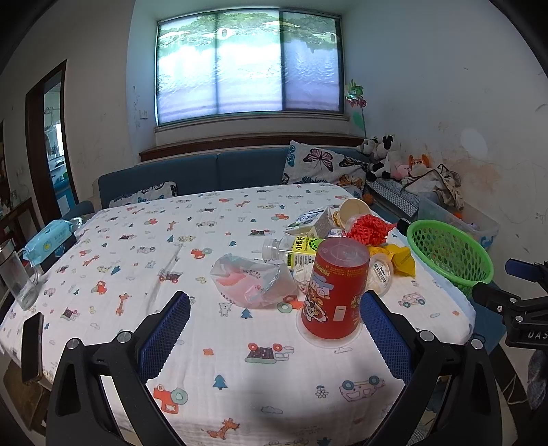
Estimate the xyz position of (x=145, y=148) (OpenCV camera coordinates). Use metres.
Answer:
(-1.198, -0.791, 1.593)

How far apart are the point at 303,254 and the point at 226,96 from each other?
84.07 inches

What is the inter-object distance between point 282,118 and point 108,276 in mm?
2073

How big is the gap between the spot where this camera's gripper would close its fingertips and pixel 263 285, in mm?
150

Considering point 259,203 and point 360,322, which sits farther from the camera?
point 259,203

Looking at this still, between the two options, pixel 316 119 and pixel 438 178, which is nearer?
pixel 438 178

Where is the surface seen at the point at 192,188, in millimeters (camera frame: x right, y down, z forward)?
(-572, -322, 1405)

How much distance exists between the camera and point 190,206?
62.9cm

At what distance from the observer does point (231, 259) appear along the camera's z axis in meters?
0.31

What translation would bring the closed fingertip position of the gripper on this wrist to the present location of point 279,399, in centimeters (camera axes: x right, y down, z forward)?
(0.7, 13.9, 4.1)

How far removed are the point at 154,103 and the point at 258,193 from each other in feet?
6.50

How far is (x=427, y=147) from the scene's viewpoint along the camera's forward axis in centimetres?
101.1

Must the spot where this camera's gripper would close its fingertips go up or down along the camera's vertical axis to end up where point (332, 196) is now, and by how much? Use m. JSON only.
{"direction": "up", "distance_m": 0.156}

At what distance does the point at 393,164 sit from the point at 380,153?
144 millimetres

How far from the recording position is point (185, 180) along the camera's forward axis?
1382 millimetres

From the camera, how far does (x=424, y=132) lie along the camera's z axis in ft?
3.29

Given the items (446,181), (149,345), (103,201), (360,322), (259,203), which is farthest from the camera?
(103,201)

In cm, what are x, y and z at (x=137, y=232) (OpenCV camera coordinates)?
(-37.4, -0.3, 49.5)

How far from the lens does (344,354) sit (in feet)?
0.70

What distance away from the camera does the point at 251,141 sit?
1.61m

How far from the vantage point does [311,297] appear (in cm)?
21.9

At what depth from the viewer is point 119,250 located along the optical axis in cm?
41.6

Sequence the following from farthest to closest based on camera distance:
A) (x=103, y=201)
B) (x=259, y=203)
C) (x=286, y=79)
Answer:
1. (x=286, y=79)
2. (x=103, y=201)
3. (x=259, y=203)

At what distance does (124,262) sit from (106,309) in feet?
0.47

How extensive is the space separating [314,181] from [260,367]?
1274 mm

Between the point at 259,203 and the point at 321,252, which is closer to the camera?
the point at 321,252

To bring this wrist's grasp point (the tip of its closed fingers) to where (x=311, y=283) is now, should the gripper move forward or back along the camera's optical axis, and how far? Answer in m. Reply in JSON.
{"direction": "forward", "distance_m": 0.083}
